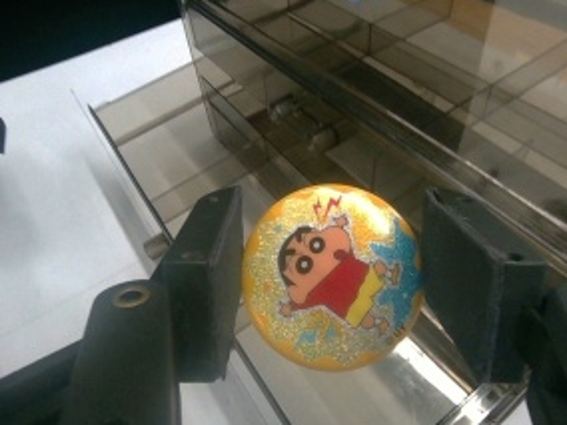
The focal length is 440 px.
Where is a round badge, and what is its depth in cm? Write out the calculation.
Location: (332, 282)
Edge pixels: (332, 186), (332, 370)
Size in the image = 370 - 186 = 184 px
Actual size ≈ 3.6 cm
Distance from the camera = focal length × actual size / size in the image = 440 × 3.6 / 184 = 8.6 cm
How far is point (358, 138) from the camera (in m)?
0.155
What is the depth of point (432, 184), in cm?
13.3
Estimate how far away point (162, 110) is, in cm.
26.1
